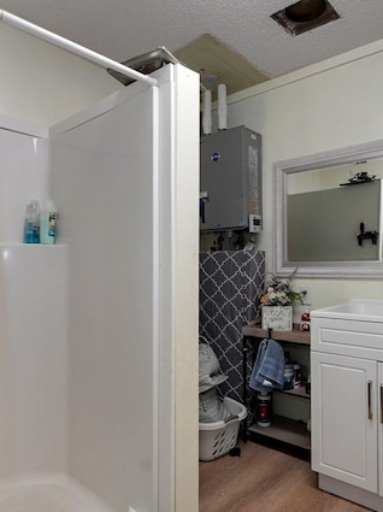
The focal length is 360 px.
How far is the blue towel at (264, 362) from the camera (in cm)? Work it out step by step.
Opposite edges: (275, 340), (262, 392)
Actual size ≈ 33.3 cm
Apparent size = √((275 - 262)² + (392 - 340)²) = 54 px
Distance from the camera = focal length × actual size / apparent size = 360 × 33.3 / 54 = 222.0 cm
